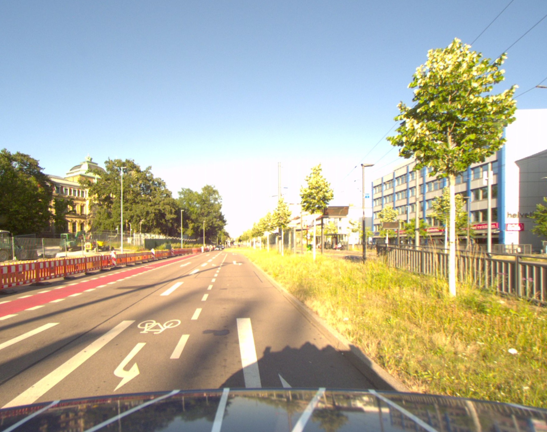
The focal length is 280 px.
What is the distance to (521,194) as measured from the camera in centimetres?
4532

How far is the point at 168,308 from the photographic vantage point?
700 cm

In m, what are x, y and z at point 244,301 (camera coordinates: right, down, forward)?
(-0.86, 2.43, 7.79)

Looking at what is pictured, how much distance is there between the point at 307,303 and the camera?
679 centimetres

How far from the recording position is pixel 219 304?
7.56 meters

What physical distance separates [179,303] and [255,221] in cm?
4839

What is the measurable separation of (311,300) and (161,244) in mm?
48834

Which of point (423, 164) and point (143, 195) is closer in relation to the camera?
point (423, 164)

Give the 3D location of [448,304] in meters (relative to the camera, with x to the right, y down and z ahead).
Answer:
(3.41, 1.80, 6.19)

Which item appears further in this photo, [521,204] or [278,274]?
[521,204]

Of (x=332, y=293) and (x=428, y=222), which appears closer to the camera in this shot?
(x=332, y=293)

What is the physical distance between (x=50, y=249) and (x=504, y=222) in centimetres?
6482

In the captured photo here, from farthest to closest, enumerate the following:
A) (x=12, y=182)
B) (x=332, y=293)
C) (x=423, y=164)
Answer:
(x=12, y=182) → (x=332, y=293) → (x=423, y=164)

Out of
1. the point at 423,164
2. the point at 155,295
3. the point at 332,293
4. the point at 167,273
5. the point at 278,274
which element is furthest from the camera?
the point at 167,273

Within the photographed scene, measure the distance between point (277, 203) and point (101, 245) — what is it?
92.2ft

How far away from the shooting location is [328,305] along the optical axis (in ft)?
22.3

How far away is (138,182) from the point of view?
64450mm

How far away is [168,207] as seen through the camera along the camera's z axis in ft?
221

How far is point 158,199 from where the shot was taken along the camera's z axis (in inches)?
2633

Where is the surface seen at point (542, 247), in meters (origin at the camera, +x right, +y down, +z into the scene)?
(28.79, 3.74, 36.27)

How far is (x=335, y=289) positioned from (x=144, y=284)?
312 inches

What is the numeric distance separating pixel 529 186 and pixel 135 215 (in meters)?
68.4

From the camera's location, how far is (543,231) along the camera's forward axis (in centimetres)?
3401
